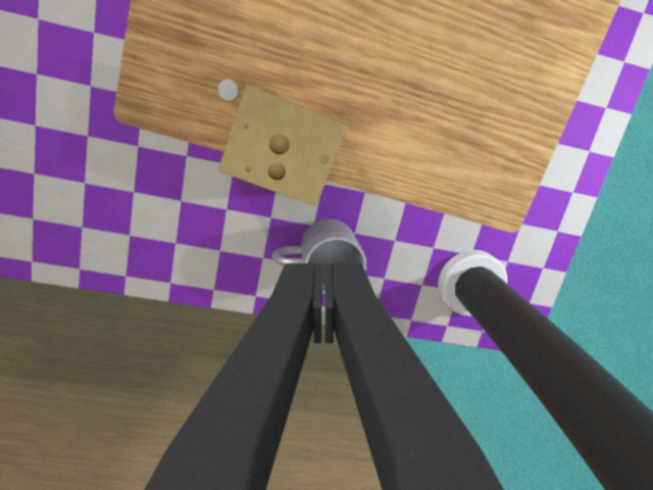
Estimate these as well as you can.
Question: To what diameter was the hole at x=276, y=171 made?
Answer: approx. 0.018 meters

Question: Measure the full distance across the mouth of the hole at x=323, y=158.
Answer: approx. 0.011 meters

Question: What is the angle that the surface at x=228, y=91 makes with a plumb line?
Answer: approx. 90°

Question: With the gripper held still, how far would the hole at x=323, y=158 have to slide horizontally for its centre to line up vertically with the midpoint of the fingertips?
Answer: approx. 0.035 meters

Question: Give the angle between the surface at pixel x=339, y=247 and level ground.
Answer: approx. 0°

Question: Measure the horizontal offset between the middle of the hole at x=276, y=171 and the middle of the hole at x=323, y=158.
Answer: approx. 0.050 meters

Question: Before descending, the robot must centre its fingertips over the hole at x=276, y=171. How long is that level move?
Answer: approx. 0.027 meters

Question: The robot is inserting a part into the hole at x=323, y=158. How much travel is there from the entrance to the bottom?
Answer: approx. 0.004 meters

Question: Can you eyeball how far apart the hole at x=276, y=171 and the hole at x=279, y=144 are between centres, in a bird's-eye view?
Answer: approx. 0.028 meters

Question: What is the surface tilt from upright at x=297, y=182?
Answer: approx. 90°

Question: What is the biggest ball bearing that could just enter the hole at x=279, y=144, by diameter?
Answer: approx. 0.021 meters

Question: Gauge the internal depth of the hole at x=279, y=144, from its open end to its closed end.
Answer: approx. 0.019 meters

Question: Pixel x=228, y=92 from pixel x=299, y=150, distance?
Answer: approx. 0.122 meters

